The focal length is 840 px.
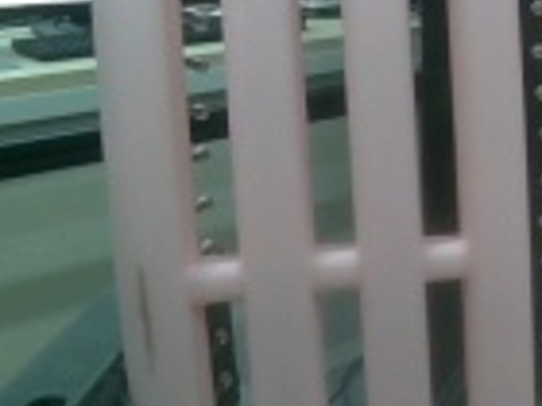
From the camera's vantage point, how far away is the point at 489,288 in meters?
0.067

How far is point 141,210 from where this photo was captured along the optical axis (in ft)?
0.238

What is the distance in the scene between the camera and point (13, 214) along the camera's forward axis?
1388 mm

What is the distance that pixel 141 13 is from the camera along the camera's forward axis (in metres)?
0.072

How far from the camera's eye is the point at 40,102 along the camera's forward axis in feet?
4.221

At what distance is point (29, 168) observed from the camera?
969 millimetres

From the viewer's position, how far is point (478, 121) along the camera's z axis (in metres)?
0.066
